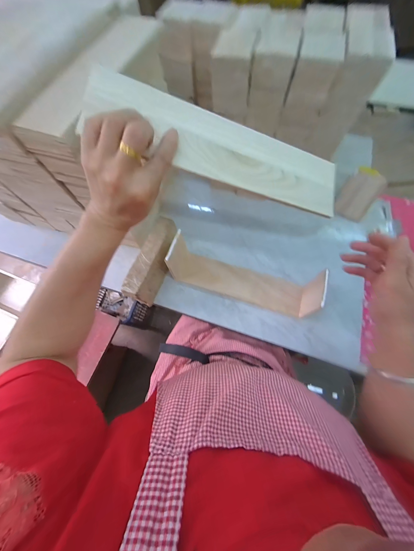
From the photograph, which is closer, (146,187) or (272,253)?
(146,187)

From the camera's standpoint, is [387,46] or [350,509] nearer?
[350,509]

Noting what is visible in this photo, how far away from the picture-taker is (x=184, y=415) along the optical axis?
8.41 inches

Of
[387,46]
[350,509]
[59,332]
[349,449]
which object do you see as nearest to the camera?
[350,509]

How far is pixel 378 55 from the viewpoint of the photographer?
39.0 cm

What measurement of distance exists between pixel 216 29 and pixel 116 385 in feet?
4.299

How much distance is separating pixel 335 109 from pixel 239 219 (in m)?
0.338

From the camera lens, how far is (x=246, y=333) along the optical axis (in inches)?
19.37

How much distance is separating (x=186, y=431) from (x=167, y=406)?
4.0cm

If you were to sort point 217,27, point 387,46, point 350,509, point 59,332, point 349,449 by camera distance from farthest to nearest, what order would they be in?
point 217,27 → point 387,46 → point 59,332 → point 349,449 → point 350,509

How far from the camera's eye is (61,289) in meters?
0.256

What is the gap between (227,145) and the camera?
26.4cm

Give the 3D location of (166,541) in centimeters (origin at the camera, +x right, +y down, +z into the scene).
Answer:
(-2.5, 16.6, 12.4)

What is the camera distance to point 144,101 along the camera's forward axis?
9.07 inches

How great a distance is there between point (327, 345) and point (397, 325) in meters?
0.221

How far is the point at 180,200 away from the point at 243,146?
1.201 ft

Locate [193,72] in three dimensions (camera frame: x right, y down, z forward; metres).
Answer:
(-0.038, -0.586, 0.576)

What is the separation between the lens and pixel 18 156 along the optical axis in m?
0.337

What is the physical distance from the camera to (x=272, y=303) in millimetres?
507

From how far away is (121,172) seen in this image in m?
0.196

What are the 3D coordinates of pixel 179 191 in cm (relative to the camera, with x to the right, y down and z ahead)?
(-8.3, -25.4, 60.0)

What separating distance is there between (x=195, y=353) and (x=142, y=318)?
774 millimetres

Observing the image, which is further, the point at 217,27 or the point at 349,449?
the point at 217,27
